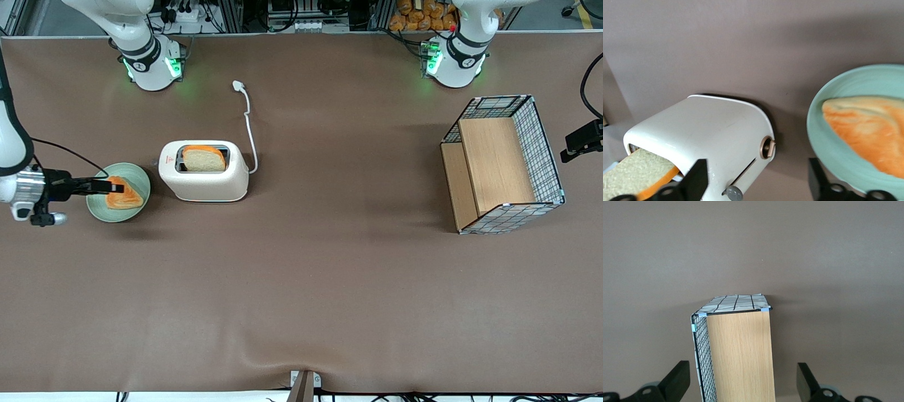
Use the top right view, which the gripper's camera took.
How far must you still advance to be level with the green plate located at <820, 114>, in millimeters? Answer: 149mm.
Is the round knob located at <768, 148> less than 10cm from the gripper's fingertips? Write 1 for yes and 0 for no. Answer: 0
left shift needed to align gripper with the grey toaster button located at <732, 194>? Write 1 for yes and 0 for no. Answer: 1
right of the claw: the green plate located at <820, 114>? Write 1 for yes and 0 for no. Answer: 1
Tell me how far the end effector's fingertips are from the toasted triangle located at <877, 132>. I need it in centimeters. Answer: 15.1cm.
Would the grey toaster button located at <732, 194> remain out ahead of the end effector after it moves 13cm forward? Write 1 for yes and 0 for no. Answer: 0
